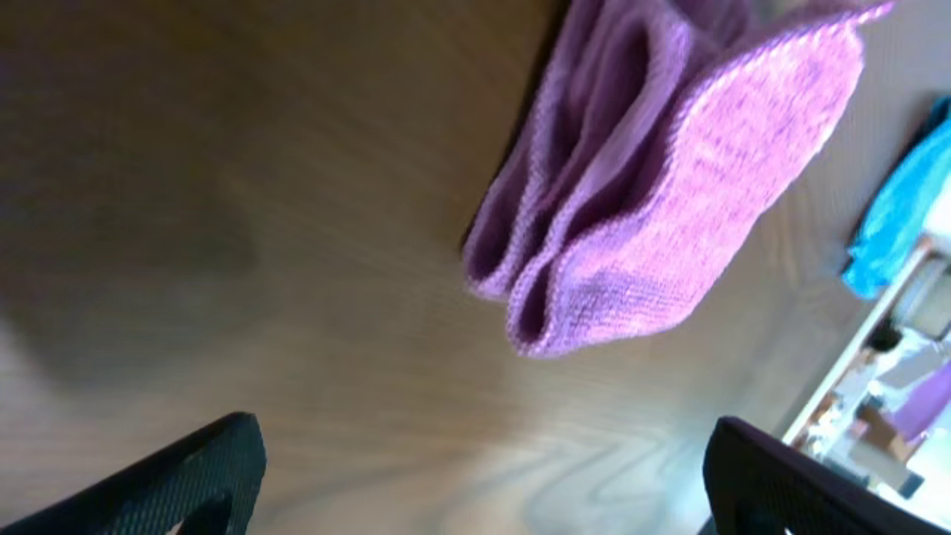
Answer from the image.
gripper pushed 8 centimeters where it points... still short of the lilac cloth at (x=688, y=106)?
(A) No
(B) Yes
A
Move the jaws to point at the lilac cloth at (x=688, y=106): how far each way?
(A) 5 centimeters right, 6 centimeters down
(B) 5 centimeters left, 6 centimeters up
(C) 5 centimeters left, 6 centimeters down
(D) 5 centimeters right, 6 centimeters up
D
